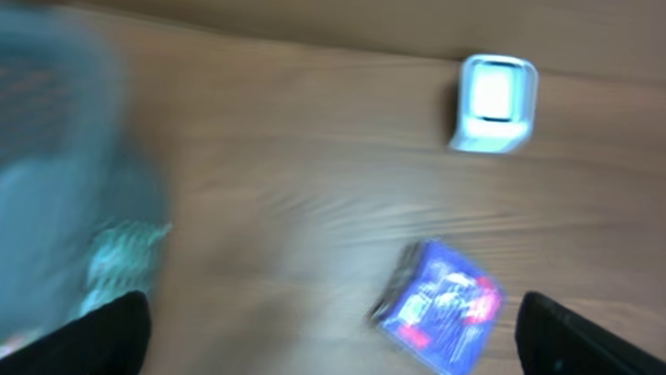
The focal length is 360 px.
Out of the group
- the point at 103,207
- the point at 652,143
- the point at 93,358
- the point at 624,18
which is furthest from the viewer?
the point at 652,143

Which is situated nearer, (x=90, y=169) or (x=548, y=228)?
(x=90, y=169)

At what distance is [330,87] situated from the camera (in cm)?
56.3

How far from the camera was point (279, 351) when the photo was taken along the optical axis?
45.9 cm

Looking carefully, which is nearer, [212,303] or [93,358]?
[93,358]

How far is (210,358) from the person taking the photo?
44.9 centimetres

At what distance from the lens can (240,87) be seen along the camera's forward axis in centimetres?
54.8

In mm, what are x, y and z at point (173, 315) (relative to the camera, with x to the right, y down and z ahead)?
(-206, 166, 457)

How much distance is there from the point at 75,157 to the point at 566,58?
0.766 metres

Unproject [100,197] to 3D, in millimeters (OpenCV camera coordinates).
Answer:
(-307, 14, 463)

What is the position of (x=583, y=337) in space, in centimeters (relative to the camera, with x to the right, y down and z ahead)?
(4.9, 2.9, 6.9)

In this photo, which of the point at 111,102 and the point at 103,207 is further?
the point at 111,102

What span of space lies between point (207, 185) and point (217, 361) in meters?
0.232

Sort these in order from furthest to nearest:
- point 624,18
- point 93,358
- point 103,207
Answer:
point 624,18
point 103,207
point 93,358

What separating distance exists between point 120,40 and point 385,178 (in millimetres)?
468

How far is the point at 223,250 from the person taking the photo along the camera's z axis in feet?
1.586

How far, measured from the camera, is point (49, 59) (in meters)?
0.528

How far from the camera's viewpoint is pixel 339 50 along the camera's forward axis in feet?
1.910

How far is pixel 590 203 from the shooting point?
21.83 inches

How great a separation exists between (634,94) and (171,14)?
2.595 ft

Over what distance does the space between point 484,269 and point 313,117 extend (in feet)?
1.100

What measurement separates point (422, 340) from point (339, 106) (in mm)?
348

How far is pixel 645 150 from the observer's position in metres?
0.588
